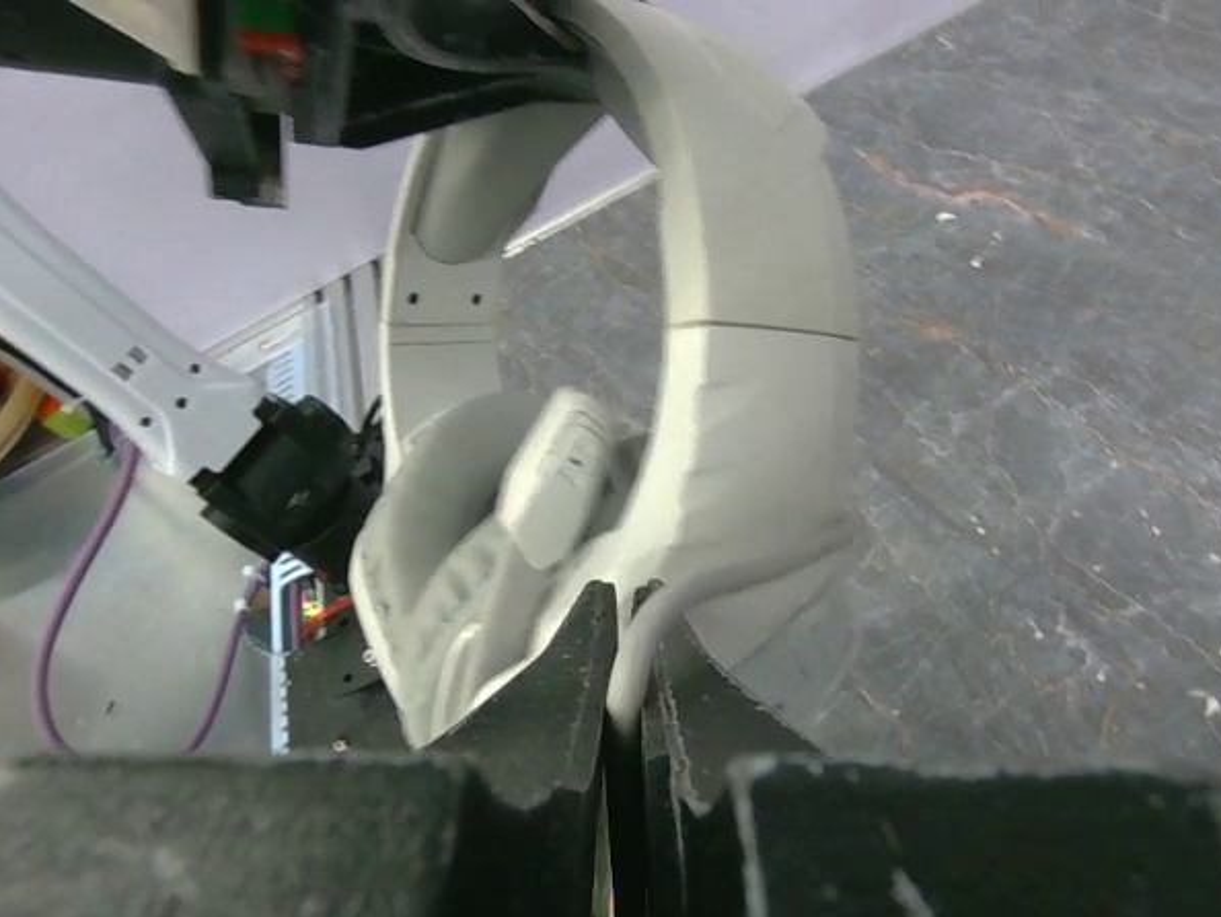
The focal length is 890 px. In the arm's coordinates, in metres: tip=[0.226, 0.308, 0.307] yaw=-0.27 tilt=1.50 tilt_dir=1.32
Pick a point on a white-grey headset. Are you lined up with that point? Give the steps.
White-grey headset: pixel (539, 504)
Going straight down, the gripper lands at: (873, 908)
Gap right in the image ≈ -0.015 m
Gap up in the image ≈ 0.019 m
Image right, in the arm's axes = (cos(yaw), sin(yaw)) = (cos(-0.27), sin(-0.27)) = (0.964, -0.267)
Image up, in the arm's axes = (-sin(yaw), cos(yaw)) = (0.267, 0.964)
Move = gap right · image right + gap up · image up = -0.015 · (0.964, -0.267) + 0.019 · (0.267, 0.964) = (-0.009, 0.022) m
Target = tip + move = (0.226, 0.308) + (-0.009, 0.022) = (0.217, 0.330) m
Distance to move = √((-0.009)² + 0.022²) = 0.024 m
Lined up (within 0.02 m)? 0.024 ≥ 0.02, so no
